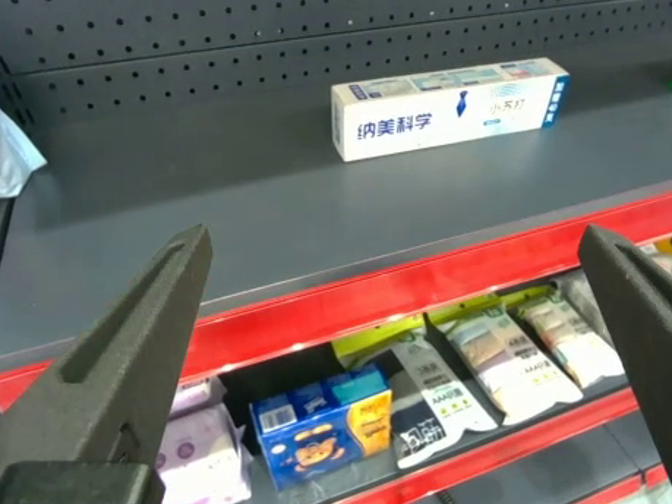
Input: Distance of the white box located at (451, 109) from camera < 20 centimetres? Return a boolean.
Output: false
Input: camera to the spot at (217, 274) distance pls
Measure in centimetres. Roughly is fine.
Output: 33 centimetres, roughly.
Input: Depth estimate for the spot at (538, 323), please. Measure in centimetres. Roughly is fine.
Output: 78 centimetres, roughly.
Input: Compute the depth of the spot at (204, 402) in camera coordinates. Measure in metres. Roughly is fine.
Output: Depth: 0.64 metres.
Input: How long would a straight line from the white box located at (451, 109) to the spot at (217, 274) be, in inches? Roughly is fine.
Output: approx 10 inches
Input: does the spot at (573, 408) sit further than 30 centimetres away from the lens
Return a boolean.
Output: true
